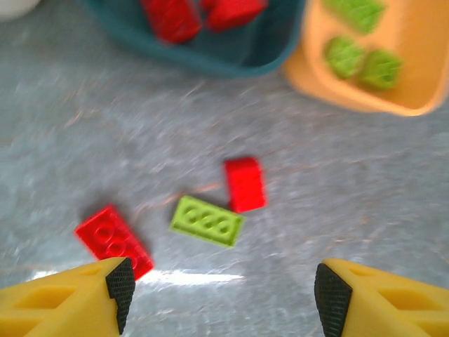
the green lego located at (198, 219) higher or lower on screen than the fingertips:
Higher.
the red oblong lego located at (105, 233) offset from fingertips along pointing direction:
10.4 cm.
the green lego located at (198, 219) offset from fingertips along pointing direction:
13.5 cm.
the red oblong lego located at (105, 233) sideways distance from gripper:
9.5 cm left.
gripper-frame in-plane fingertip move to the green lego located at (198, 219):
2.3 cm left, 7.7 cm down.
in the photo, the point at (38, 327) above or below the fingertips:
Below.
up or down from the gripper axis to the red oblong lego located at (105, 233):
Down.
